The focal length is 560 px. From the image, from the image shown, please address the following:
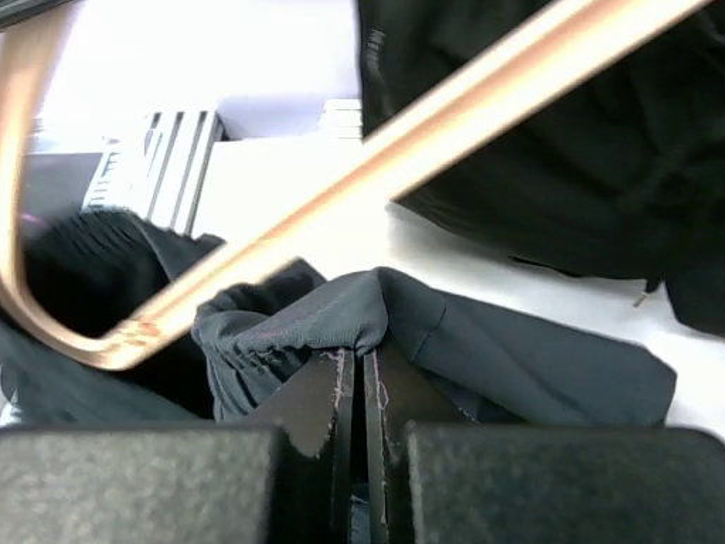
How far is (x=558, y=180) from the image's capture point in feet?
1.05

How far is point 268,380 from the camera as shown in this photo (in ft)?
0.42

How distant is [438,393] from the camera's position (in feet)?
0.30

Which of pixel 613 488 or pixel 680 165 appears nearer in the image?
pixel 613 488

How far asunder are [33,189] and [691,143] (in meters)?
0.66

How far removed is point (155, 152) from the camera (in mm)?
641

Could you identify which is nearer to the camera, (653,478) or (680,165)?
(653,478)

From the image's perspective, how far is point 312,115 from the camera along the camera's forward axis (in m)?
0.65

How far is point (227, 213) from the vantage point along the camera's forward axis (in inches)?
23.05

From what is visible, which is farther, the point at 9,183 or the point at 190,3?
the point at 190,3

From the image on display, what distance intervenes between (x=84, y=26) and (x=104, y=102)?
0.11 meters

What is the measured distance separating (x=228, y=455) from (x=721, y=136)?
0.28m

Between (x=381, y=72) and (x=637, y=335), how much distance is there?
1.078 feet

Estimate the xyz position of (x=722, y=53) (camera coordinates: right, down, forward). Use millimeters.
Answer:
(141, -85, 210)

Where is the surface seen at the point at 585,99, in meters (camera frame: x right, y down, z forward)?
(0.111, -0.086, 0.271)

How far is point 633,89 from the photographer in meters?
0.26

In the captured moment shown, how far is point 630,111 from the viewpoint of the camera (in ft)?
0.89
